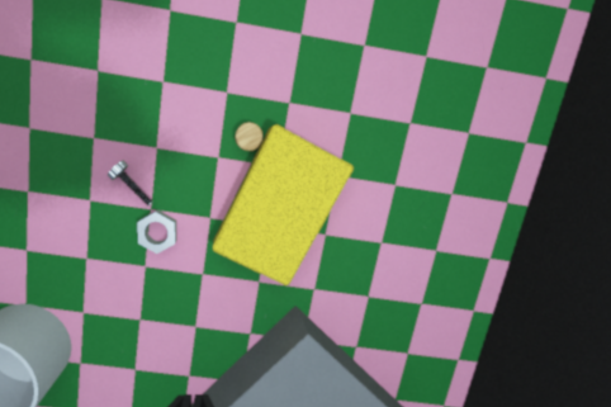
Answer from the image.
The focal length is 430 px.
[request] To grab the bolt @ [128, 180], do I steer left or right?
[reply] left
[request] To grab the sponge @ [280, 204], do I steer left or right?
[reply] right
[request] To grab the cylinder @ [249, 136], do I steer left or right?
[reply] right
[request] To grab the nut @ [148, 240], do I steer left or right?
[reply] left
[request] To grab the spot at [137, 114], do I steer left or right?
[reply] left
